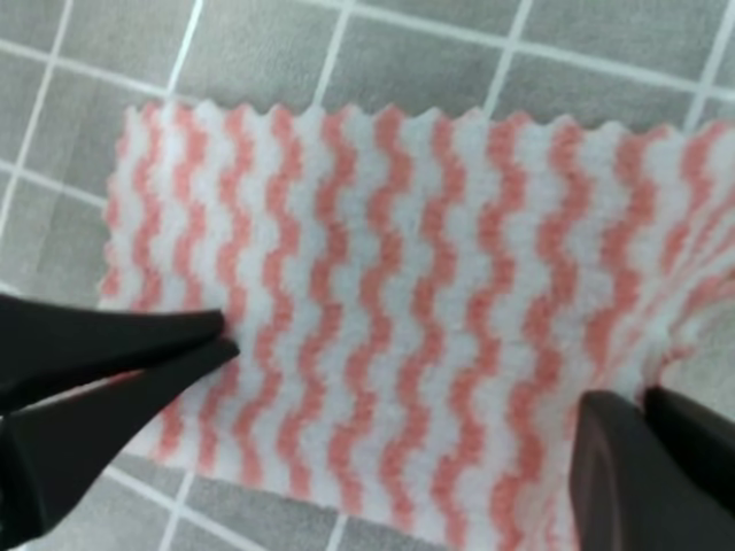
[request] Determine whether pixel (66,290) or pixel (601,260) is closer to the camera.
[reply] It looks like pixel (601,260) is nearer.
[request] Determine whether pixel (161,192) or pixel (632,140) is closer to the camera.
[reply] It looks like pixel (632,140) is nearer.
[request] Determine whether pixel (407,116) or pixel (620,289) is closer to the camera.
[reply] It looks like pixel (620,289) is nearer.
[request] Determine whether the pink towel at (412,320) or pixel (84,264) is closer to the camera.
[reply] It looks like the pink towel at (412,320) is nearer.
